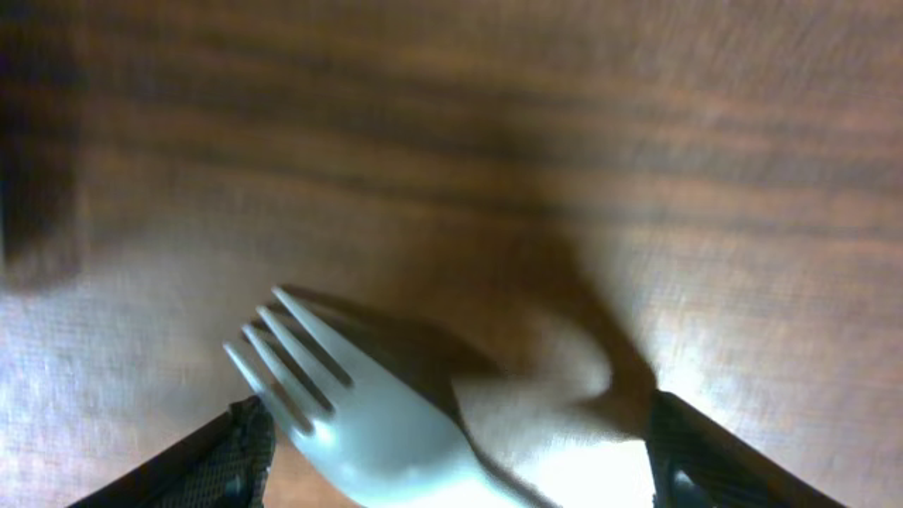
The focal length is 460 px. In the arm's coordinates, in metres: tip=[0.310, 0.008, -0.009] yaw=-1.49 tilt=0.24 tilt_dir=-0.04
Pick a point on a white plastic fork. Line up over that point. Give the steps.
White plastic fork: pixel (387, 446)
Spot straight below the gripper: (446, 414)
Offset right in the image ≈ -0.013 m
Offset up in the image ≈ -0.008 m
Image right, in the arm's axes = (cos(yaw), sin(yaw)) = (cos(-1.49), sin(-1.49)) = (0.081, -0.997)
Image up, in the arm's axes = (-sin(yaw), cos(yaw)) = (0.997, 0.081)
Move = offset right × image right + offset up × image up = -0.013 × (0.081, -0.997) + (-0.008) × (0.997, 0.081) = (-0.009, 0.012) m
Target = tip + move = (0.310, 0.008) + (-0.009, 0.012) = (0.301, 0.020) m
Length of the move = √((-0.009)² + 0.012²) = 0.015 m
Lined up before the move (within 0.02 m)? 0.015 < 0.02, so yes
